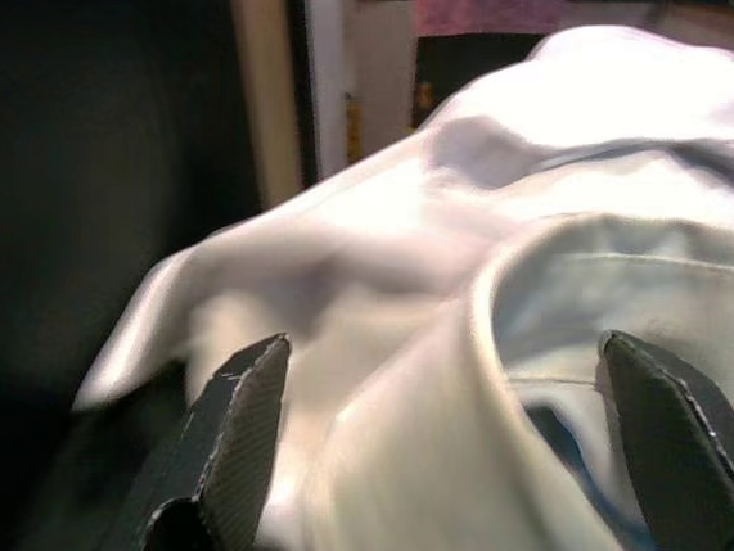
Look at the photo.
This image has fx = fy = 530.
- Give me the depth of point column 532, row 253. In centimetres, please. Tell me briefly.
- From where the picture was taken, point column 532, row 253 is about 10.3 centimetres away.
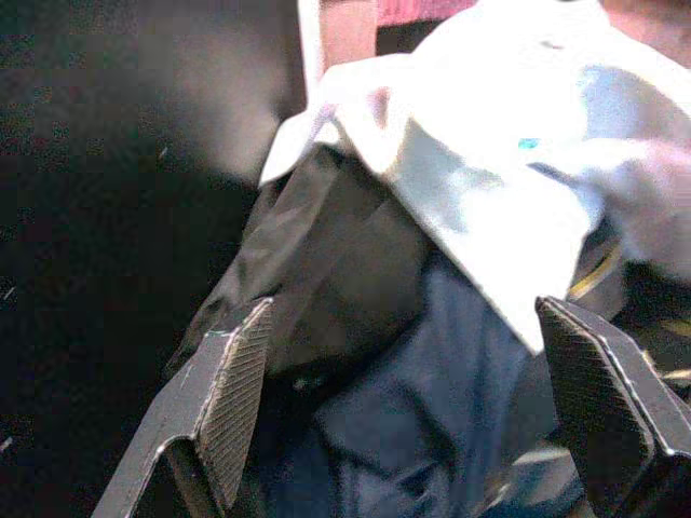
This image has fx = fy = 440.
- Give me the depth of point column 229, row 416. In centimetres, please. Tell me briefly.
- From where the picture was taken, point column 229, row 416 is about 8.1 centimetres away.
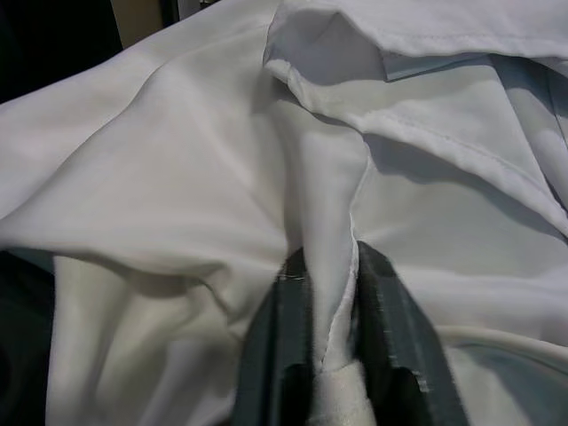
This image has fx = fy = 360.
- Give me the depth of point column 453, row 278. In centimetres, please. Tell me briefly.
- From where the picture was taken, point column 453, row 278 is about 10.7 centimetres away.
